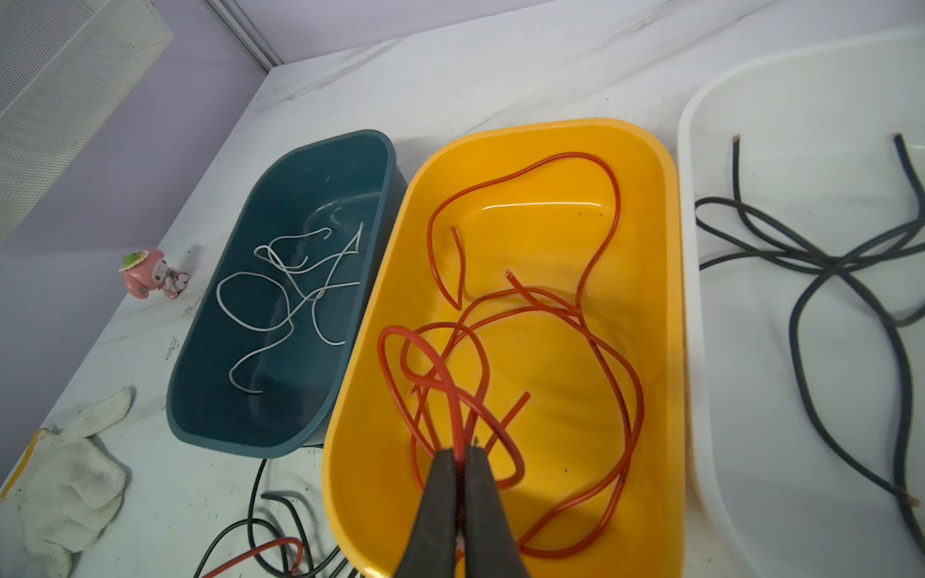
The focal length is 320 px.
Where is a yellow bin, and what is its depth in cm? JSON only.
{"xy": [531, 225], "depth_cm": 25.5}
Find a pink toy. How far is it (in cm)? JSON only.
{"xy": [146, 269], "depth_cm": 37.4}
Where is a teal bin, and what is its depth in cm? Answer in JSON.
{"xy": [335, 185], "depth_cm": 33.9}
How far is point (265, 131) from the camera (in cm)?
50.4
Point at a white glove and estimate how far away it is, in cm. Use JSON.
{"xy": [85, 472], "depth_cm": 32.0}
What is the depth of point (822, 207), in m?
0.19
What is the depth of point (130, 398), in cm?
35.6
